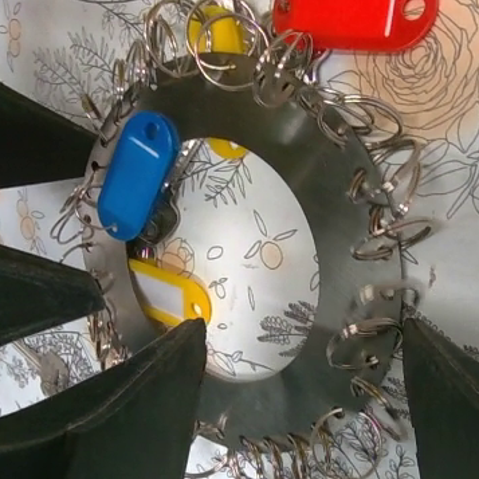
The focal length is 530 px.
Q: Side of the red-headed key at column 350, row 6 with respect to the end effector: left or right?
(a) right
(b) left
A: (a)
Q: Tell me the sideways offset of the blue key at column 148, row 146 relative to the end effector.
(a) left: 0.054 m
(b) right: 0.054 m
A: (a)
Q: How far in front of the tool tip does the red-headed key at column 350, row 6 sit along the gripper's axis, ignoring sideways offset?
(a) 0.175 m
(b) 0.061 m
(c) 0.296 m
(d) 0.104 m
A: (b)
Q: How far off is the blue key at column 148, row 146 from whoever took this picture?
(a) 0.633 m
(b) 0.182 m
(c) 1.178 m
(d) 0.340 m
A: (b)
